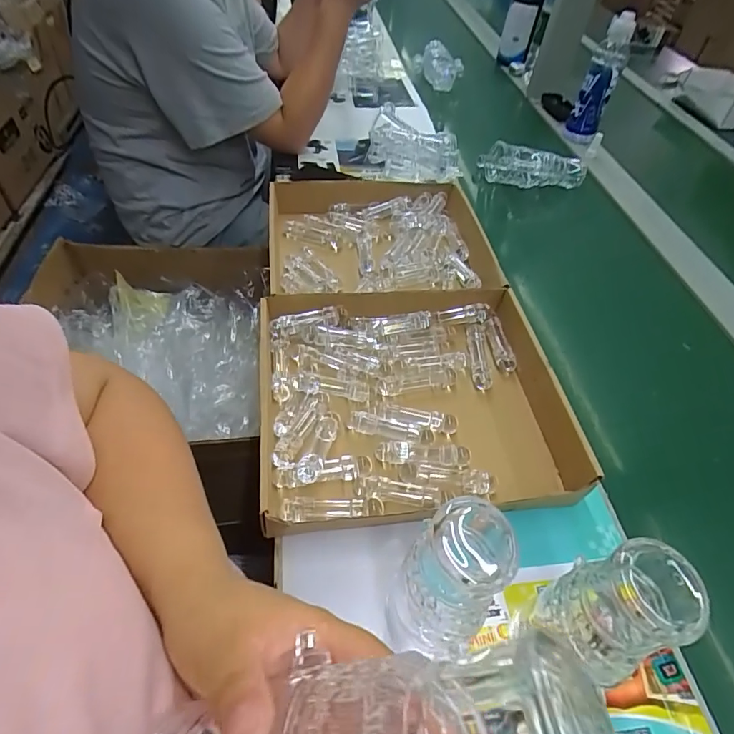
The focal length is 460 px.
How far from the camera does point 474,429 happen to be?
1.826 ft

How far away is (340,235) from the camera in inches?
27.52

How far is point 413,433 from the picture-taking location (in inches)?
19.49

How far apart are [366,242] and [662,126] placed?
122.9 cm

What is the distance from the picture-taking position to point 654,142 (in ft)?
4.796

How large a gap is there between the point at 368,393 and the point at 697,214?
174.8 cm

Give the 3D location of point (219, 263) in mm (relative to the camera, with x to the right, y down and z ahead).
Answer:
(-278, -195, 873)

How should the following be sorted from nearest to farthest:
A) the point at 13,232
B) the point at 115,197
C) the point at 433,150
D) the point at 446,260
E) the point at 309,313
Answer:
the point at 309,313 < the point at 446,260 < the point at 433,150 < the point at 115,197 < the point at 13,232

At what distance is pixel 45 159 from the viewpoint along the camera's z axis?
193.1 cm

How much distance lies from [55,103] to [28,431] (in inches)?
101.28

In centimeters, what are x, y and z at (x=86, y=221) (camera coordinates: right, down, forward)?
(-128.2, -66.5, 211.8)

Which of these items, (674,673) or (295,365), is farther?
(295,365)

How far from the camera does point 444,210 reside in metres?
0.762

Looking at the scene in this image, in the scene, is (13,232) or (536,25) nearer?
(536,25)

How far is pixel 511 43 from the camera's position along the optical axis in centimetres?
135.3

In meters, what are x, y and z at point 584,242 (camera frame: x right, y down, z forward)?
(0.457, -0.261, 0.974)

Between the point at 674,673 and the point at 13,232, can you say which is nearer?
the point at 674,673

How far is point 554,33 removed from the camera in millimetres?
1168

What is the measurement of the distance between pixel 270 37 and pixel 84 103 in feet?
1.553

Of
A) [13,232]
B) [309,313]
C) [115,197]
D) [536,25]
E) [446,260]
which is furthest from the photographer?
[13,232]

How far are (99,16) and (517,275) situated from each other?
0.904 metres

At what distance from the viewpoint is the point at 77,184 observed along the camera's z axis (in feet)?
6.819

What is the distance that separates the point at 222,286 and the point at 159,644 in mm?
738
